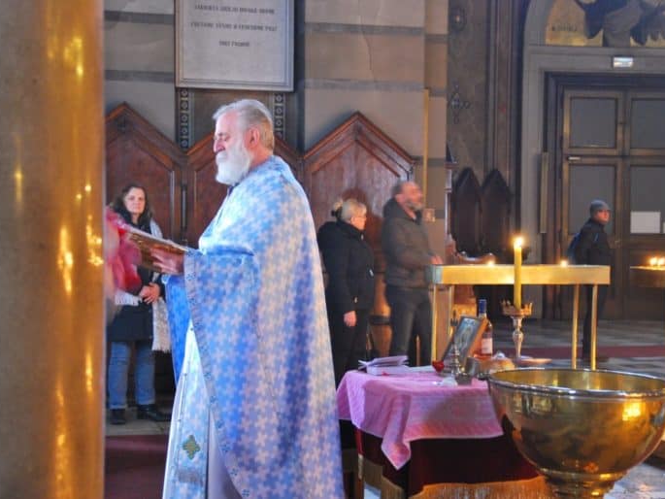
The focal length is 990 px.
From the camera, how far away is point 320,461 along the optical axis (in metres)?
3.33

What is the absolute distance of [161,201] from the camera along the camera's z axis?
7686mm

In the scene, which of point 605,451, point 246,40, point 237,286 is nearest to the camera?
point 605,451

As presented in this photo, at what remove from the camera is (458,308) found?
912cm

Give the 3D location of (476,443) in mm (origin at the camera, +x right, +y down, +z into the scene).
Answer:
(534, 719, 3693)

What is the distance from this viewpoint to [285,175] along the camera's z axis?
3408 millimetres

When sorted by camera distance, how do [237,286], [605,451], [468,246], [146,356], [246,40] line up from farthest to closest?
1. [468,246]
2. [246,40]
3. [146,356]
4. [237,286]
5. [605,451]

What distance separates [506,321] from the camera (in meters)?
14.8

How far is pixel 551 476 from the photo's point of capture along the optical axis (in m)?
2.53

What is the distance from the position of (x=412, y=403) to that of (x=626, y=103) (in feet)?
41.2

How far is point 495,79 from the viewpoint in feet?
48.1

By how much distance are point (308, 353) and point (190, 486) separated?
0.61 metres

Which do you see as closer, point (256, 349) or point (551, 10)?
point (256, 349)

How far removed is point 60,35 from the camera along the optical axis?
121cm

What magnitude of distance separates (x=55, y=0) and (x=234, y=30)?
6.87m

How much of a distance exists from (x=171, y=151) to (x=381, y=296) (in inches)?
81.4

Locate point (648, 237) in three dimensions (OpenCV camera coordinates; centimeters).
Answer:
(480, -18, 1515)

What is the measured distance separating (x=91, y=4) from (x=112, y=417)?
560cm

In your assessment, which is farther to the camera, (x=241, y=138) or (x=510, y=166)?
(x=510, y=166)

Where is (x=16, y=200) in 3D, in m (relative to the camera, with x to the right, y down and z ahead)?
(-0.37, -0.06, 1.17)

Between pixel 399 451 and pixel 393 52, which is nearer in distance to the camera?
pixel 399 451

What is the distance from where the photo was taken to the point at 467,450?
3.68m

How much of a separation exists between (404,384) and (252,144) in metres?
1.05
